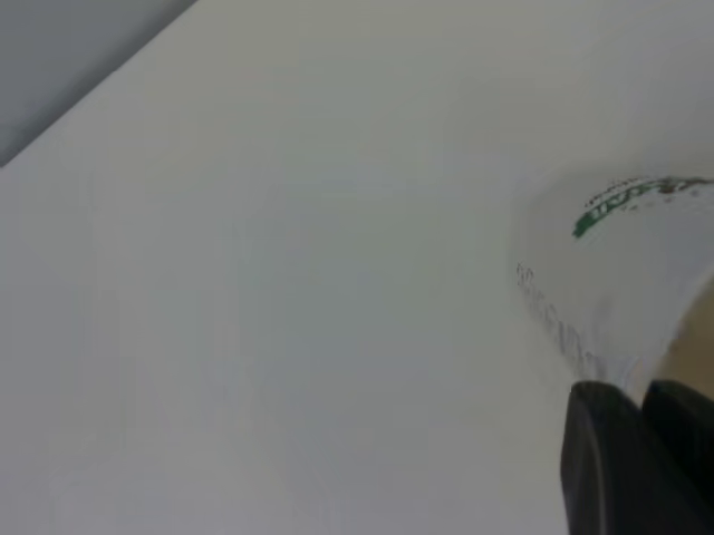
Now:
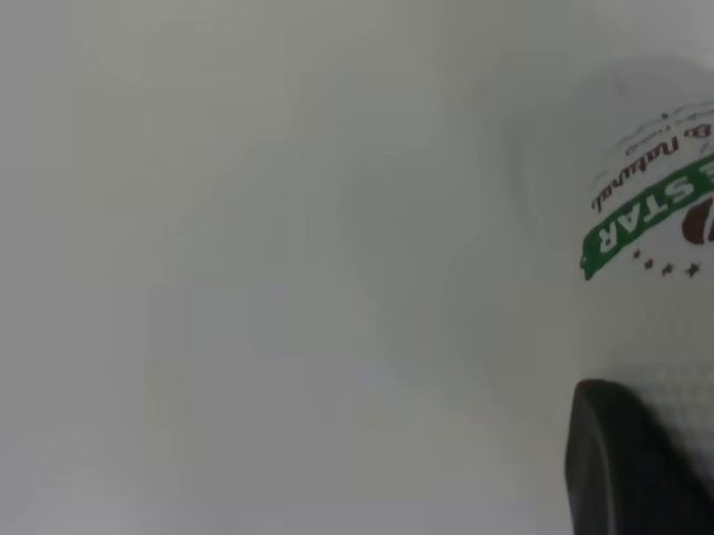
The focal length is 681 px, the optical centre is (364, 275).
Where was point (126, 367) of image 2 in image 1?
[191, 410]
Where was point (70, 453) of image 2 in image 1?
[144, 487]
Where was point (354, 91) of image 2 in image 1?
[383, 163]
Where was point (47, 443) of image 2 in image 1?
[127, 476]
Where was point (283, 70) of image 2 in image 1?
[326, 147]
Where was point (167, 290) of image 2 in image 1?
[227, 342]
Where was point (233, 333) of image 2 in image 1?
[277, 384]
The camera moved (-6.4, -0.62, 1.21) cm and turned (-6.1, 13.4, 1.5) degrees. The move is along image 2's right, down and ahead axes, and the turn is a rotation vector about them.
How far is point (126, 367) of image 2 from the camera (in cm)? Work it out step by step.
In image 1: (191, 410)
Lens distortion: small
Corrected for the turn = (191, 410) rotated by (6.1, -13.4, -1.5) degrees = (15, 352)
Shift in x = 15 - 126 = -111 px
Pixels from centre = 15 - 364 = -349 px
Depth = (focal length × move right - pixels from centre × move ahead) / shift = (681 × (-6.4) - (-349) × 1.21) / (-111) = (-4358.4 - (-422.29)) / (-111) = -3936.11 / (-111) = 35.5 cm
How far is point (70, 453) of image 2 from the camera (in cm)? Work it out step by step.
In image 1: (144, 487)
Lens distortion: small
Corrected for the turn = (144, 487) rotated by (6.1, -13.4, -1.5) degrees = (-35, 436)
Shift in x = -35 - 70 = -105 px
Pixels from centre = -35 - 364 = -399 px
Depth = (focal length × move right - pixels from centre × move ahead) / shift = (681 × (-6.4) - (-399) × 1.21) / (-105) = (-4358.4 - (-482.79)) / (-105) = -3875.61 / (-105) = 36.9 cm
